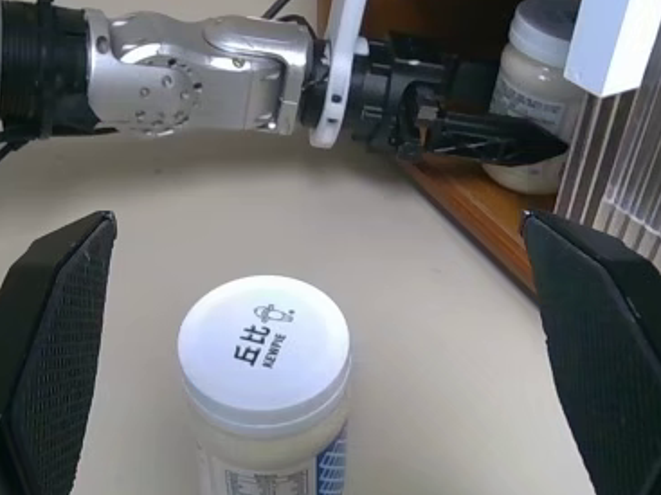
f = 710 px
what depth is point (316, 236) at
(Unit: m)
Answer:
0.394 metres.
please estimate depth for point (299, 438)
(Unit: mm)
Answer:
197 millimetres.
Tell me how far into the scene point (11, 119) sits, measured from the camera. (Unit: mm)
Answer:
302 millimetres.
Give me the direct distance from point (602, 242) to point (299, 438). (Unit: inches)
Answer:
4.8 inches.
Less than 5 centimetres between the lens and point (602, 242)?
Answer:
No.
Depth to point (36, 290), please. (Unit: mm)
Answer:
80 millimetres.
